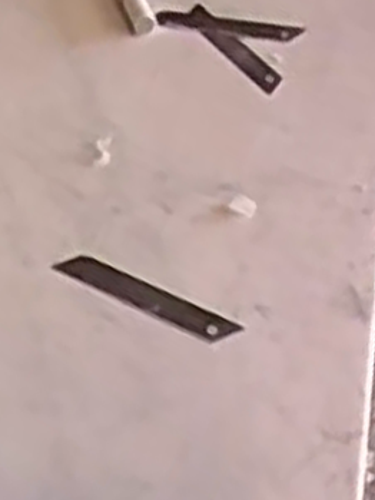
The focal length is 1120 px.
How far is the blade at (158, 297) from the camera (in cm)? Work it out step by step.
Edges: (65, 259), (229, 335)
True size ≈ 9.0 cm
Size in pixels = √((229 - 65)² + (335 - 259)²) = 181 px
Distance = focal length × true size / size in pixels = 1120 × 9.0 / 181 = 55.7 cm
